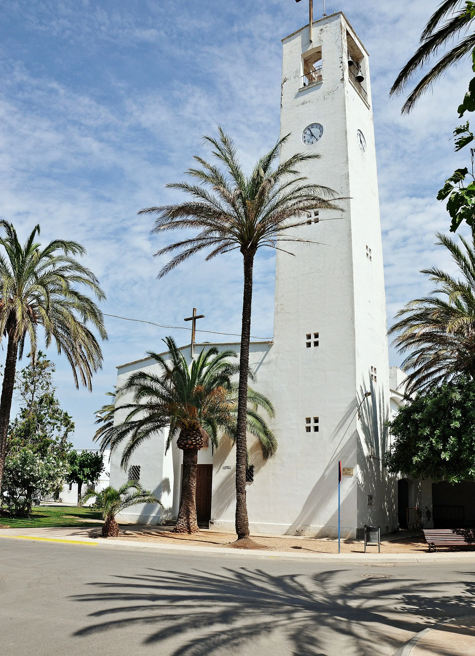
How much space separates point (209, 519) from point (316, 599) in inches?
727

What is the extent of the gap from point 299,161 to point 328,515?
52.2 ft

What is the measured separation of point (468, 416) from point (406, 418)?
293 centimetres

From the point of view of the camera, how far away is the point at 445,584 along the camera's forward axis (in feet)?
35.8

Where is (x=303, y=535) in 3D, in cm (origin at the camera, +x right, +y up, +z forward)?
(274, -863, 2244)

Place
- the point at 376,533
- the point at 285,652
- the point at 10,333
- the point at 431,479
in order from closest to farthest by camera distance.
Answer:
the point at 285,652 < the point at 376,533 < the point at 10,333 < the point at 431,479

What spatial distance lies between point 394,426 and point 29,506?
1797 centimetres

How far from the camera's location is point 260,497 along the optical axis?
79.0ft

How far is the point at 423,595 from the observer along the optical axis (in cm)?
976

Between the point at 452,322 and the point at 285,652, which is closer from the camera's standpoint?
the point at 285,652

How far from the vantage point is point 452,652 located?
19.9 ft

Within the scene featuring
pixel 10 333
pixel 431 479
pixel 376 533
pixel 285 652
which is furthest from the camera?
pixel 431 479

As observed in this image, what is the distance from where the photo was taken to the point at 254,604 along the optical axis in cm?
853

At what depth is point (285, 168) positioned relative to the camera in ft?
65.2

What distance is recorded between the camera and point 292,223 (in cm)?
2645

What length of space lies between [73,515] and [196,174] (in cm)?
2314

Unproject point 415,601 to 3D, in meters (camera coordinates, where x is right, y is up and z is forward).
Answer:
(3.05, -4.68, 9.23)

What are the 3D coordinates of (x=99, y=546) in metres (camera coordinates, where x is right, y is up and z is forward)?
(-4.26, -6.78, 16.66)

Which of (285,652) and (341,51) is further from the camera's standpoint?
(341,51)

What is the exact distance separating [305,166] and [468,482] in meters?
19.4

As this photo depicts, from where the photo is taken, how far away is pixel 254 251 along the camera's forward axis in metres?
19.8

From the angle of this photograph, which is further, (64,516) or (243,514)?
(64,516)

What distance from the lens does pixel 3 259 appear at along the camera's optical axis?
22.0 metres
